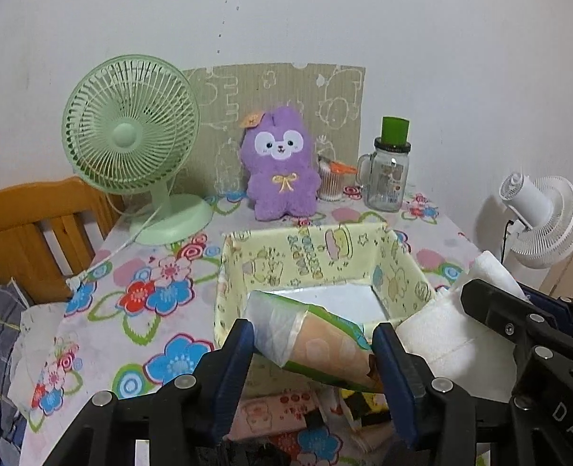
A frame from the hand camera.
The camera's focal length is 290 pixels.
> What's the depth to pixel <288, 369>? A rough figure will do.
Roughly 9 cm.
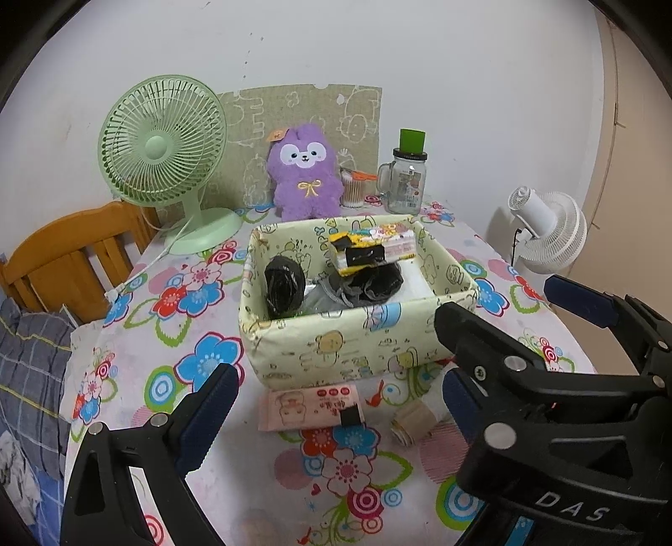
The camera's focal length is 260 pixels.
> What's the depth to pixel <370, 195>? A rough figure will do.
Roughly 61 cm.
